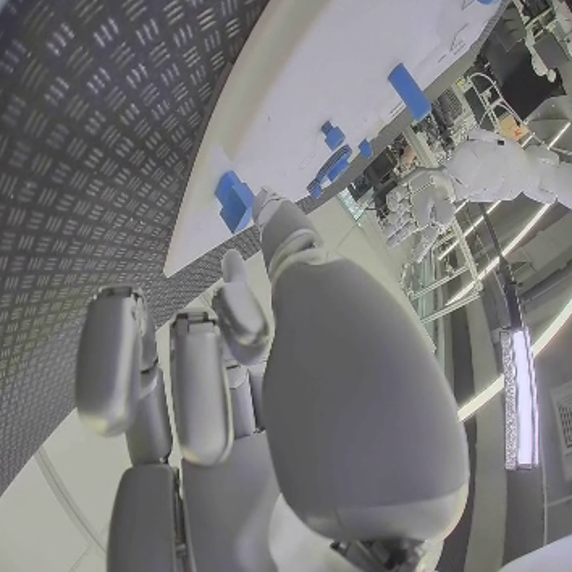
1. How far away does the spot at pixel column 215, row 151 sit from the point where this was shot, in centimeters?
around 9 centimeters
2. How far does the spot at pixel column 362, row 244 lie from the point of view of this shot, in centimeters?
around 139 centimeters
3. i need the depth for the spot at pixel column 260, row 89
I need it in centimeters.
around 7 centimeters
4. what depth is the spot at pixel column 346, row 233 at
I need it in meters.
around 1.39 meters
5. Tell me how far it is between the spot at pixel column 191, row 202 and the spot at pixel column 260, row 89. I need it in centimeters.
around 6 centimeters
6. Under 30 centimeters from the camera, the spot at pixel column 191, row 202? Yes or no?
yes
